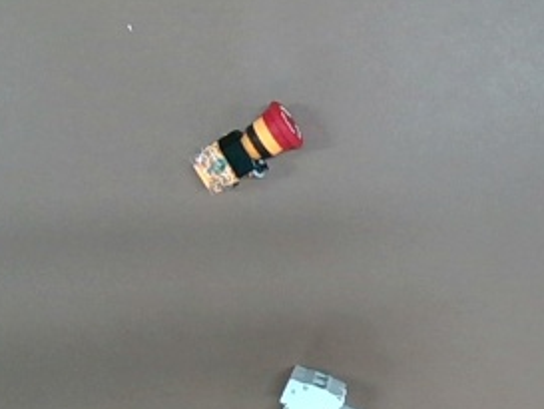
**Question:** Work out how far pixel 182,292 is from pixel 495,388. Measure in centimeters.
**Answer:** Just about 25.6 cm.

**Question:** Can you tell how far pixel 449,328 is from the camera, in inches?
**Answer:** 23.0 in, roughly.

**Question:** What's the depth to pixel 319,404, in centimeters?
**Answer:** 57.1 cm from the camera.

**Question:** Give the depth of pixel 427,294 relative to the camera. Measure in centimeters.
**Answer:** Approximately 58.4 cm.

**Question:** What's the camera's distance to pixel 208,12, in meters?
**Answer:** It's 0.591 m away.

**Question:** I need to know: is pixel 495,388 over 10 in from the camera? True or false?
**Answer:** true

